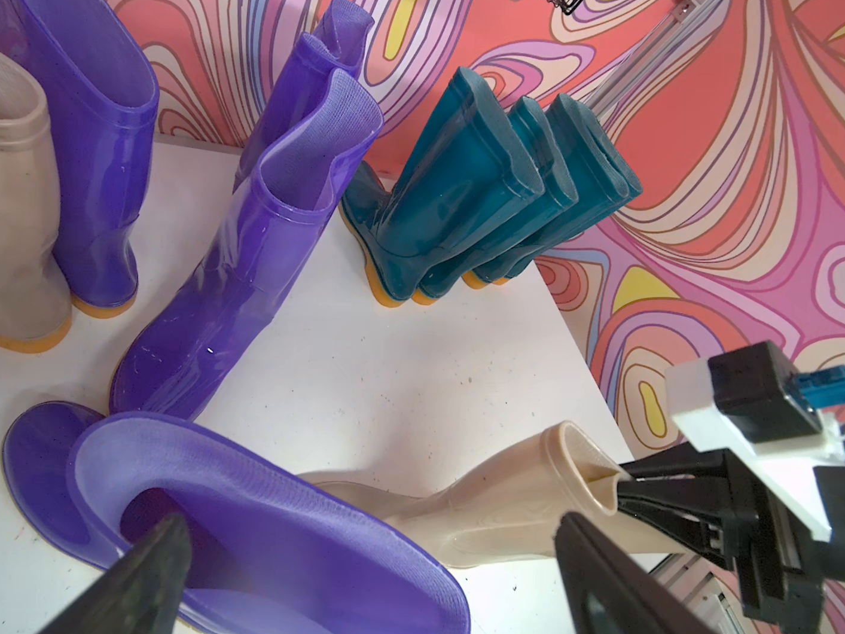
In gripper-forward terms, how far away is the translucent purple rubber boot at 53,23 from the tips?
A. 66.4 cm B. 10.4 cm C. 35.8 cm D. 19.3 cm
Answer: D
wrist view, fingers at the translucent purple rubber boot at 53,23, up or down?
A. down B. up
Answer: B
Which way, and how far, should the hand shift sideways to be centered on the translucent purple rubber boot at 53,23?
A. right by 17.0 cm B. left by 17.0 cm
Answer: B
